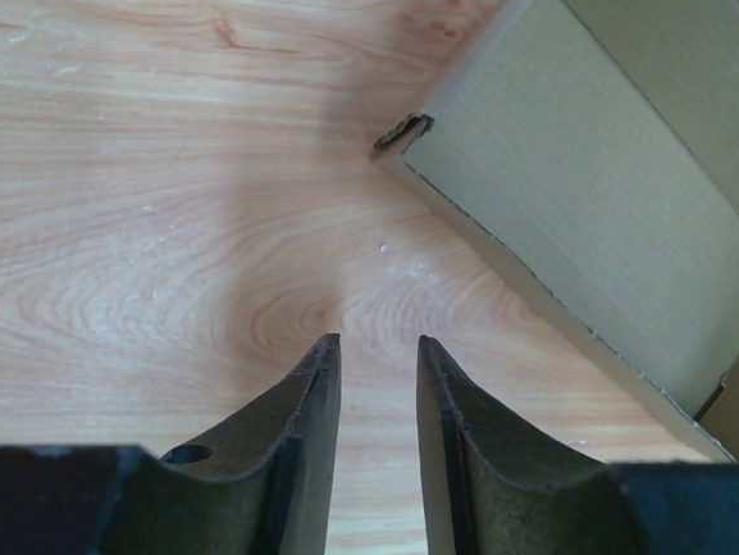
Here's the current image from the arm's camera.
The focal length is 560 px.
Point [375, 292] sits 7.7 inches from the camera.
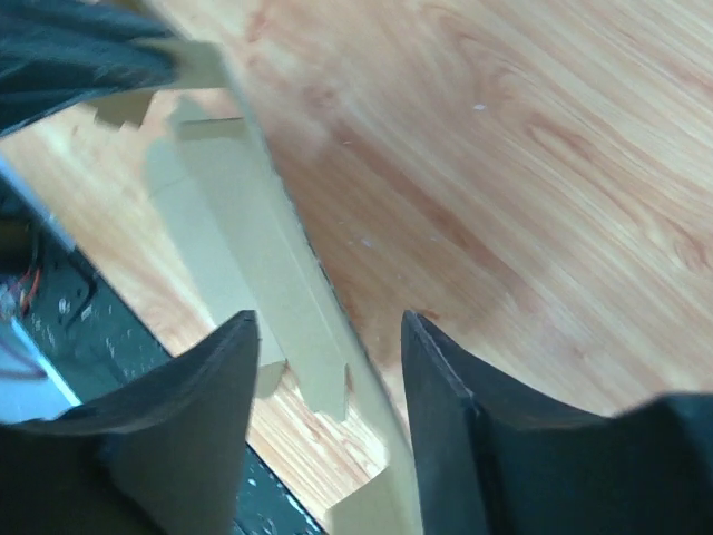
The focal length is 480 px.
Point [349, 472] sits 16.1 inches from the camera.
